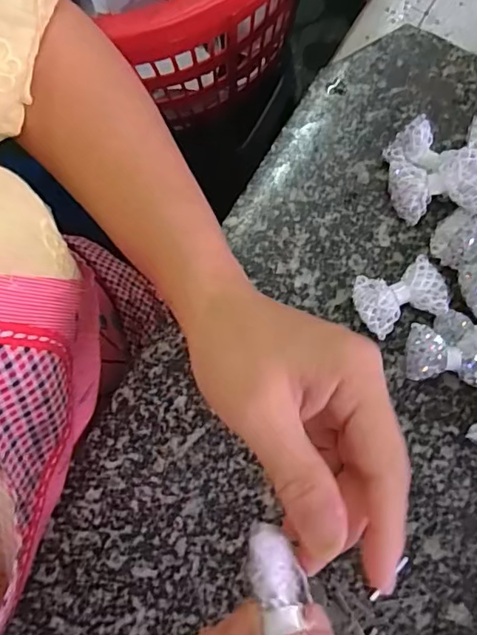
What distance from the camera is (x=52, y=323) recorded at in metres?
0.240

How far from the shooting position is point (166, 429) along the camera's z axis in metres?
0.329

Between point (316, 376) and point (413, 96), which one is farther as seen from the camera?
point (413, 96)

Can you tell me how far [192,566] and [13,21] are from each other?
28.9cm

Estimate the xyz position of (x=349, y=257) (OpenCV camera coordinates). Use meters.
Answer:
(0.072, -0.039, 0.328)

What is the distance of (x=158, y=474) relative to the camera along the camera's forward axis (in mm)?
326

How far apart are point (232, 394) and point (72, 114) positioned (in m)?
0.156

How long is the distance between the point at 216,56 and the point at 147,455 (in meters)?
0.364

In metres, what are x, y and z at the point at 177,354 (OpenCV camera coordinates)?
(-0.035, 0.021, 0.332)

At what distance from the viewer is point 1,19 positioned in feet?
0.723

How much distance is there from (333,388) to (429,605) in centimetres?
19.4

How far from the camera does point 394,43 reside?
1.114 feet

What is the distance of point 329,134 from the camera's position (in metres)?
0.339

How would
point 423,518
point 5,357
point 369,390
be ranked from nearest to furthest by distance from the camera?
point 369,390 → point 5,357 → point 423,518

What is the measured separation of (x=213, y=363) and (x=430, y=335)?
158mm

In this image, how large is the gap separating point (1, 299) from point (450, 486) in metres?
0.256

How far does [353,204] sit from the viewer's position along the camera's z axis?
33.2 centimetres

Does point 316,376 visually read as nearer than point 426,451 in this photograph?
Yes

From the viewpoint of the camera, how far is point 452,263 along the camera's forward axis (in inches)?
12.11

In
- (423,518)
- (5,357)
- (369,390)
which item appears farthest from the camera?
(423,518)

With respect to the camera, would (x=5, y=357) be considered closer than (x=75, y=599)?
Yes

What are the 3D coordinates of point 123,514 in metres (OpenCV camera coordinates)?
(-0.063, 0.112, 0.325)

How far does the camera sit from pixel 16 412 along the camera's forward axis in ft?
0.797
